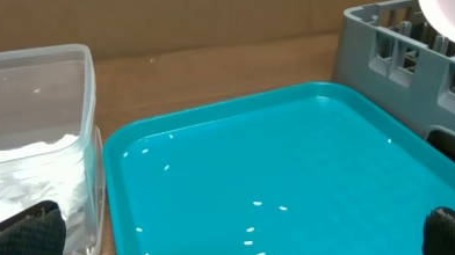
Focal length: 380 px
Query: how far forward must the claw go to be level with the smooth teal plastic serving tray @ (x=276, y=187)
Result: about 197 mm
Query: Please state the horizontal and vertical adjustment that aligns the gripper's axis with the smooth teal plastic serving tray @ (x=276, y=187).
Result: 28 mm to the right, 158 mm down
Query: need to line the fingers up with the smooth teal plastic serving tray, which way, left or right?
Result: right
